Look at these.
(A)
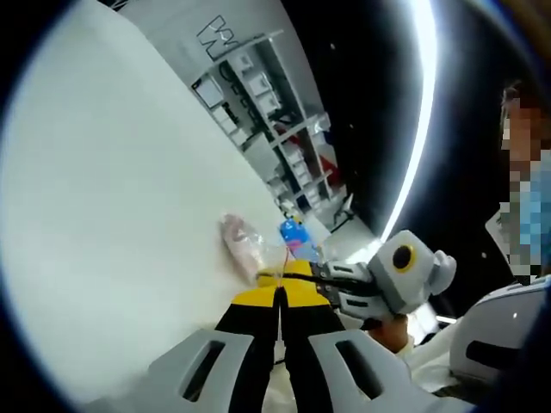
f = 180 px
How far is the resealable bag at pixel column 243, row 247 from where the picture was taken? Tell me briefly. Around 16.9 centimeters.
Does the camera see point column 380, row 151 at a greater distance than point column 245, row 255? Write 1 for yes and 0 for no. 1
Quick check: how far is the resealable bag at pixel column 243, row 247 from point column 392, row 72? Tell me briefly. Roughly 286.3 centimeters.
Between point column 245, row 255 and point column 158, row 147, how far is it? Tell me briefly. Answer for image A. roughly 14.6 centimeters
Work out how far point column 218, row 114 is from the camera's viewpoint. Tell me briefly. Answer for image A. About 246.2 centimeters from the camera.
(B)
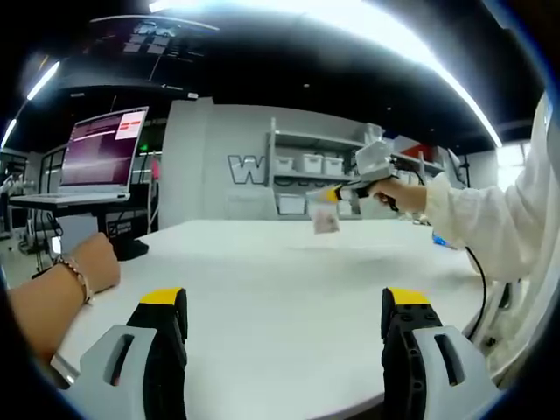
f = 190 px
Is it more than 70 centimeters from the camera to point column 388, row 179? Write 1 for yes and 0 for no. 0
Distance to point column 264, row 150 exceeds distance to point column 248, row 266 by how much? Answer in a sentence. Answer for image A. The gap is 150.6 centimeters.
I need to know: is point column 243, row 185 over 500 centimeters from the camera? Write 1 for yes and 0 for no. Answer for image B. 0
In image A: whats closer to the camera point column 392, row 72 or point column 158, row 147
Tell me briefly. Closer: point column 158, row 147
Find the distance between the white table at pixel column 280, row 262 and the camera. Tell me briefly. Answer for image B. Estimated at 36.7 centimeters.
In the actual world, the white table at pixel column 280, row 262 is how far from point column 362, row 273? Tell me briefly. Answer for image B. Just about 16.4 centimeters.
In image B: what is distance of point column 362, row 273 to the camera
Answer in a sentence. It's roughly 29.6 centimeters from the lens.
